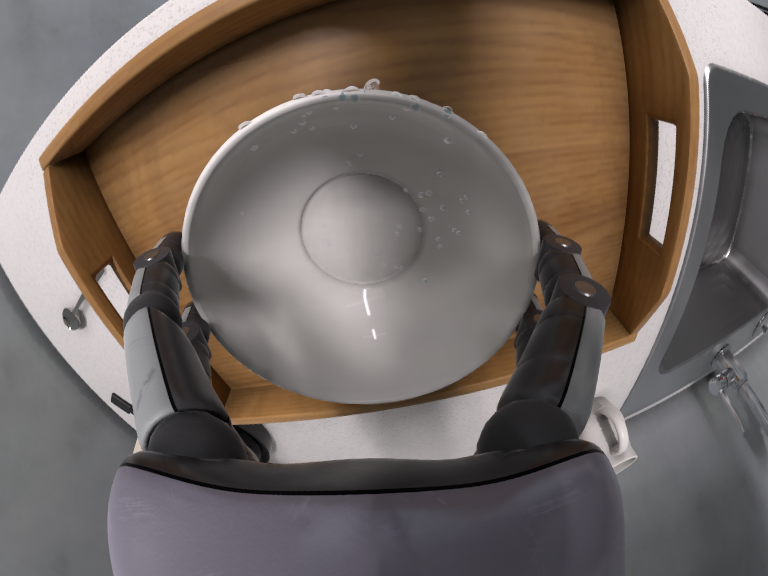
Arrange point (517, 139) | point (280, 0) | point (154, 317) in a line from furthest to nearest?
point (517, 139), point (280, 0), point (154, 317)

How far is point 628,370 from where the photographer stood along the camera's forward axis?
0.295 metres

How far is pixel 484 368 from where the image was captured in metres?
0.217

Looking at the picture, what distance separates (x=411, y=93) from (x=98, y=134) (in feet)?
0.666

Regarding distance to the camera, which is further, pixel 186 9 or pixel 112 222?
pixel 112 222

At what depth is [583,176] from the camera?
6.17 inches

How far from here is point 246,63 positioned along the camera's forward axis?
11.8 cm

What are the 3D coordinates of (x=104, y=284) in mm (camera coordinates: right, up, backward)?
(-257, 3, -201)

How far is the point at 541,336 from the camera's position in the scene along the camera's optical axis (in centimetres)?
6.2

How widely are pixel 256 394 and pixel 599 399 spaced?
0.403 meters

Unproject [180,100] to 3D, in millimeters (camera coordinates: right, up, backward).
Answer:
(-115, 106, -124)

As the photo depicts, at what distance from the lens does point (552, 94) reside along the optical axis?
0.130 m

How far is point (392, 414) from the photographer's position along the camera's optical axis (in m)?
0.304

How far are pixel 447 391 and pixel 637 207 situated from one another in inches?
7.47

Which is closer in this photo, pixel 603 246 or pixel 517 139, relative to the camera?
pixel 517 139

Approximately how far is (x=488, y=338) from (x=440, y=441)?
26.2 centimetres

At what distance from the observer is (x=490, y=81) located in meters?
0.128

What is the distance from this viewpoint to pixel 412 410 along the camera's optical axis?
0.986 ft

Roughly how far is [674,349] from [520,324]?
0.465 m

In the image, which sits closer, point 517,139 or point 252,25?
point 252,25

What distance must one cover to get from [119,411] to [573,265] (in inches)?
22.78

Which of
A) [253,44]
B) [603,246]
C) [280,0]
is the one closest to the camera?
[280,0]

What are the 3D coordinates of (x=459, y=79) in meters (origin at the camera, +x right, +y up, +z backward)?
(0.038, 0.106, -0.129)
